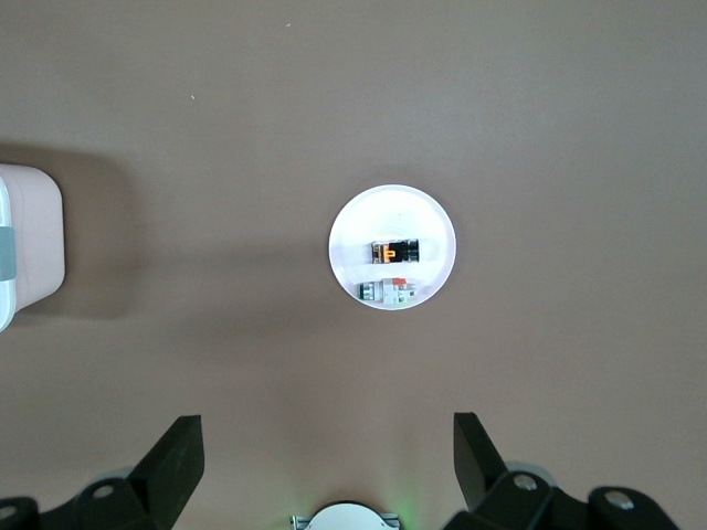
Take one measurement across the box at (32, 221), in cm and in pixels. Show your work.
Real size: about 19.0 cm
Endpoints: (32, 168), (32, 303)
Size in pixels = 303 - 168 = 135 px
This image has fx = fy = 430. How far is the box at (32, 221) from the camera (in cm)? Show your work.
Distance from the camera = focal length * real size / size in pixels = 430 * 19.0 / 135 = 60.5 cm
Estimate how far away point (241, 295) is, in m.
0.66
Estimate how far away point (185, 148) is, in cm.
62.1
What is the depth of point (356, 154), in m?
0.62
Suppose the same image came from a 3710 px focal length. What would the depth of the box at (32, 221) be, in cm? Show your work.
Distance from the camera = focal length * real size / size in pixels = 3710 * 19.0 / 135 = 522.1 cm
